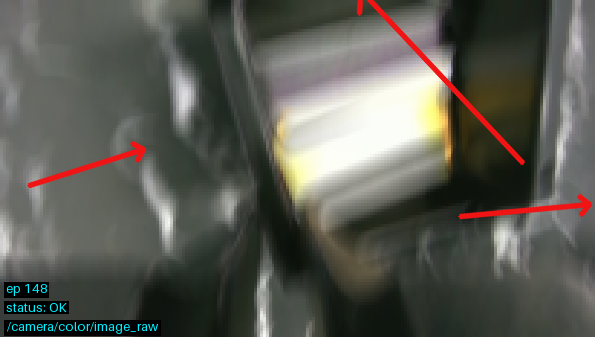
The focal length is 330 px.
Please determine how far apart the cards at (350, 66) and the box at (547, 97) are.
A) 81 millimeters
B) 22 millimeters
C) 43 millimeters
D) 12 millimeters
A) 81 millimeters
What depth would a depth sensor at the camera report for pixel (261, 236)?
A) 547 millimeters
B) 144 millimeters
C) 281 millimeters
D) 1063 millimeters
B) 144 millimeters
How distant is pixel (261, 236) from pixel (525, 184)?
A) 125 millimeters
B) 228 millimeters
A) 125 millimeters
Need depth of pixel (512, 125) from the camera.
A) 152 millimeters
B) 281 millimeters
A) 152 millimeters
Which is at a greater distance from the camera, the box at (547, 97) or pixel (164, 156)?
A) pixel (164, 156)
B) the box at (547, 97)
A) pixel (164, 156)
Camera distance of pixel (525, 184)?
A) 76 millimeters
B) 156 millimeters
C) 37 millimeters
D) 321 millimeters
B) 156 millimeters
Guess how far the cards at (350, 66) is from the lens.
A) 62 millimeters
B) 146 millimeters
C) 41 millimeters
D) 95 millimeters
B) 146 millimeters
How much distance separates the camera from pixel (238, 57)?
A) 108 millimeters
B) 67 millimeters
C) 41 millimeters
A) 108 millimeters
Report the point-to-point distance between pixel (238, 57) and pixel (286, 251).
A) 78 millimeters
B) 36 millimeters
A) 78 millimeters
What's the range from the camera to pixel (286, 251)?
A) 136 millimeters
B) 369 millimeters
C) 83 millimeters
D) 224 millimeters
A) 136 millimeters
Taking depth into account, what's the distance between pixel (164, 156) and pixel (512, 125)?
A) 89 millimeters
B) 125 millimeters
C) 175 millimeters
C) 175 millimeters
